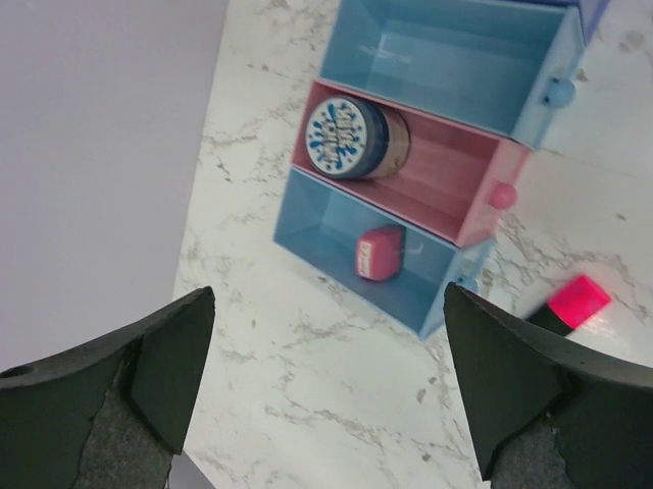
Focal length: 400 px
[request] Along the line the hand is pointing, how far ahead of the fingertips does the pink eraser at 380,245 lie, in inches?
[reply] 5.2
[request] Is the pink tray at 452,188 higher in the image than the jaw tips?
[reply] yes
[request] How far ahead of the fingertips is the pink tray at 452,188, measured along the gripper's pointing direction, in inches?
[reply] 6.8
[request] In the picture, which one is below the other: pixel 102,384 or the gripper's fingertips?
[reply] pixel 102,384
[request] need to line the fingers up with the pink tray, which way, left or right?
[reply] right
